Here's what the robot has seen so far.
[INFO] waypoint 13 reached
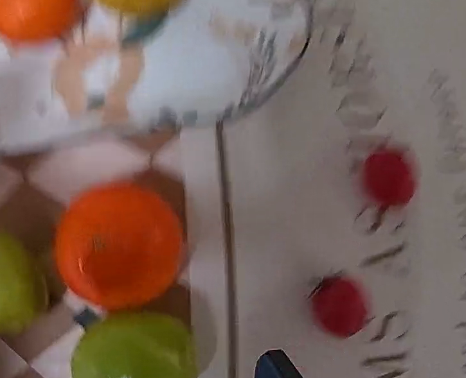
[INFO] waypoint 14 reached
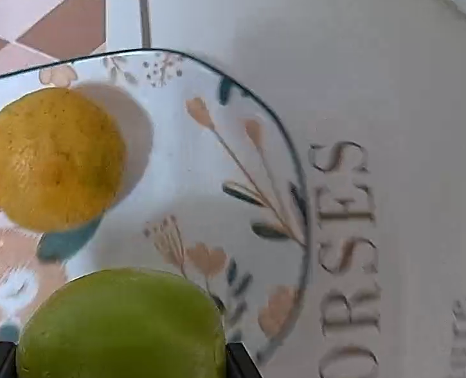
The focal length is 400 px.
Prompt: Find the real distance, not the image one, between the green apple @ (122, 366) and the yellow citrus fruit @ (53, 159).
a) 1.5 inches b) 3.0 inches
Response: b

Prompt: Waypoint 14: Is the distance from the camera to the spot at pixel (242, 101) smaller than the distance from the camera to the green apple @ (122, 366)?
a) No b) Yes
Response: a

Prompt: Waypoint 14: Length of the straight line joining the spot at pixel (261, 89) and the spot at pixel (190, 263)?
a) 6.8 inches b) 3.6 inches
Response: b

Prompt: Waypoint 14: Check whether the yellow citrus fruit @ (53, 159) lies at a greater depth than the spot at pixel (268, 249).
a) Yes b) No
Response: b

